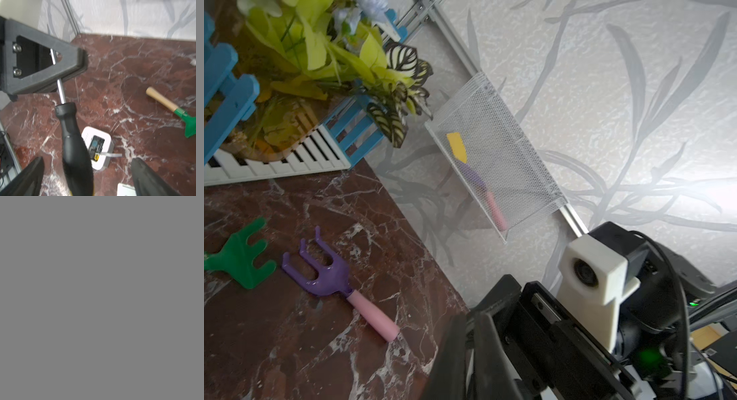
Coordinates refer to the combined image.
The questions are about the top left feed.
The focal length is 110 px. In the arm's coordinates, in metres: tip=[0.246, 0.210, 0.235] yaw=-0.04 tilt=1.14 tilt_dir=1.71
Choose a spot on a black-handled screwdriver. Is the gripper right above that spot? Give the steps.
Black-handled screwdriver: pixel (69, 129)
Where the gripper would land: (87, 161)
Gap right in the picture: about -0.009 m
Gap up in the picture: about 0.020 m
Picture right, in the arm's axes = (cos(yaw), sin(yaw)) = (cos(-0.04), sin(-0.04)) = (0.999, -0.040)
Picture up, in the arm's axes = (-sin(yaw), cos(yaw)) = (0.040, 0.999)
Move = gap right * picture right + gap up * picture up = -0.009 * (0.999, -0.040) + 0.020 * (0.040, 0.999) = (-0.008, 0.020) m
New position = tip + move = (0.246, 0.210) + (-0.008, 0.020) = (0.238, 0.230) m
Length of the move = sqrt((-0.008)^2 + 0.020^2) = 0.022 m
Lined up (within 0.02 m)? 0.022 >= 0.02, so no
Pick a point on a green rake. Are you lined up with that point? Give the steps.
Green rake: pixel (188, 122)
Where the gripper would land: (87, 161)
Gap right in the picture: about 0.182 m
Gap up in the picture: about 0.106 m
Picture right, in the arm's axes = (cos(yaw), sin(yaw)) = (cos(-0.04), sin(-0.04)) = (0.999, -0.040)
Picture up, in the arm's axes = (-sin(yaw), cos(yaw)) = (0.040, 0.999)
Move = gap right * picture right + gap up * picture up = 0.182 * (0.999, -0.040) + 0.106 * (0.040, 0.999) = (0.186, 0.099) m
New position = tip + move = (0.246, 0.210) + (0.186, 0.099) = (0.432, 0.309) m
Length of the move = sqrt(0.186^2 + 0.099^2) = 0.211 m
Lined up (within 0.02 m)? 0.211 >= 0.02, so no
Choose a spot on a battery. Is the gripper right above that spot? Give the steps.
Battery: pixel (98, 147)
Where the gripper would land: (87, 161)
Gap right in the picture: about -0.045 m, after correcting for the viewing angle (in raw pixels, the point is right of the landing spot)
Gap up in the picture: about 0.063 m
Picture right, in the arm's axes = (cos(yaw), sin(yaw)) = (cos(-0.04), sin(-0.04)) = (0.999, -0.040)
Picture up, in the arm's axes = (-sin(yaw), cos(yaw)) = (0.040, 0.999)
Move = gap right * picture right + gap up * picture up = -0.045 * (0.999, -0.040) + 0.063 * (0.040, 0.999) = (-0.042, 0.065) m
New position = tip + move = (0.246, 0.210) + (-0.042, 0.065) = (0.204, 0.275) m
Length of the move = sqrt((-0.042)^2 + 0.065^2) = 0.077 m
Lined up (within 0.02 m)? 0.077 >= 0.02, so no
